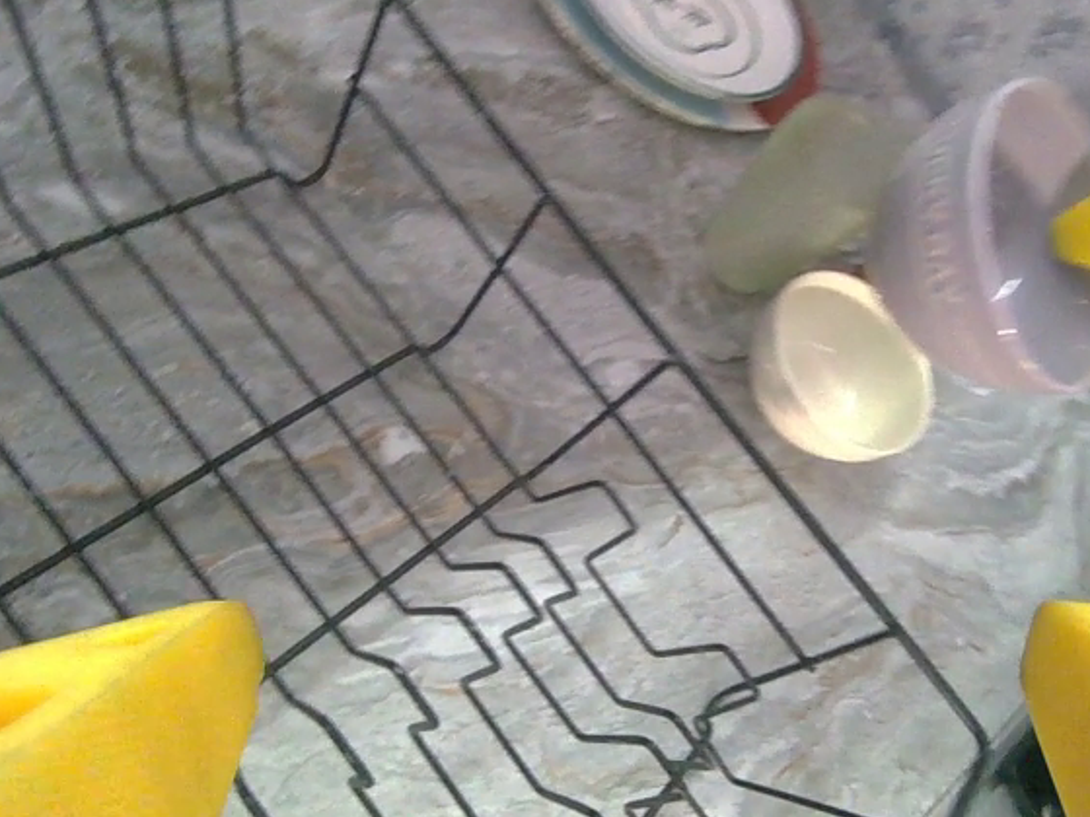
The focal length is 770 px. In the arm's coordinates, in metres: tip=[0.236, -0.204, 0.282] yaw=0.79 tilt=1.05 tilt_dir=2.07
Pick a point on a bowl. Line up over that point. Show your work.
Bowl: at (964, 269)
Where the gripper would land: (342, 750)
Offset right in the picture ~ 0.137 m
Offset up in the picture ~ 0.132 m
Picture right, in the arm's axes = (cos(yaw), sin(yaw)) = (cos(0.79), sin(0.79)) = (0.704, 0.710)
Picture up, in the arm's axes = (-sin(yaw), cos(yaw)) = (-0.710, 0.704)
Move = offset right * picture right + offset up * picture up = 0.137 * (0.704, 0.710) + 0.132 * (-0.710, 0.704) = (0.003, 0.190) m
Target = tip + move = (0.236, -0.204) + (0.003, 0.190) = (0.239, -0.014) m
Distance to move = sqrt(0.003**2 + 0.190**2) = 0.190 m
Lined up before moving (within 0.02 m)? 0.190 >= 0.02, so no
